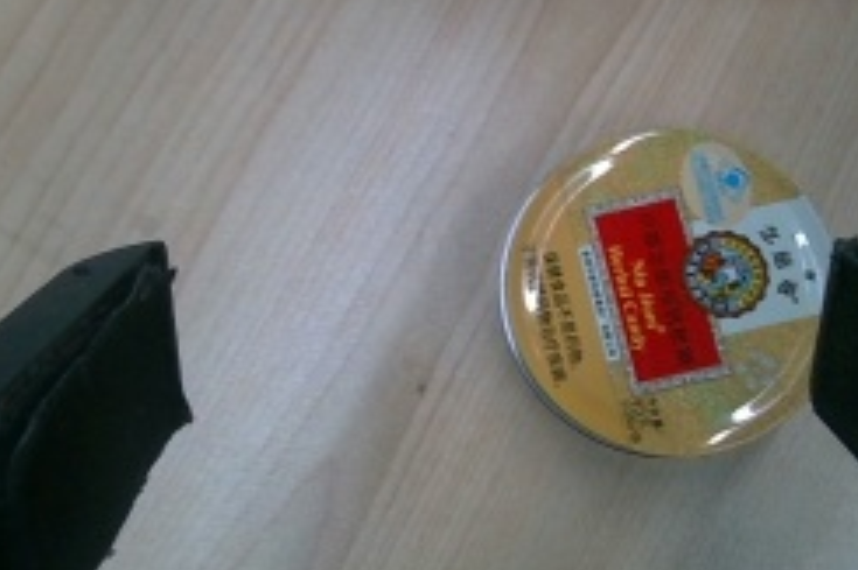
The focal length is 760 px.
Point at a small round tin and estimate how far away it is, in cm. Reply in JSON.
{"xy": [663, 291], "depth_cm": 15.9}
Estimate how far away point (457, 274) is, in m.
0.19
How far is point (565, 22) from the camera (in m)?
0.20
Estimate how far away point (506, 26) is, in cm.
19.8
